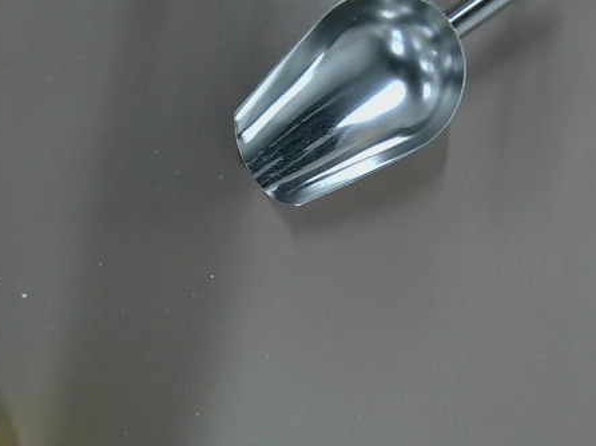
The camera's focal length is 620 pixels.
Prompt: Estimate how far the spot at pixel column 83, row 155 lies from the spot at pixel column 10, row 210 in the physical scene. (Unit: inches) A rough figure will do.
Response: I get 2 inches.

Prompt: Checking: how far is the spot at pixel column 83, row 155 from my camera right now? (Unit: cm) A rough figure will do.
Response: Roughly 41 centimetres from the viewpoint.

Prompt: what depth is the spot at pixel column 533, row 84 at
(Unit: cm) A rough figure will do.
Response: Somewhere near 40 centimetres.

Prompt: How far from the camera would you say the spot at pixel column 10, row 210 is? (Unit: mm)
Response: It's about 406 millimetres away.

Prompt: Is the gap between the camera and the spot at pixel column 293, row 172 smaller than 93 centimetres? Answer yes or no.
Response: Yes.

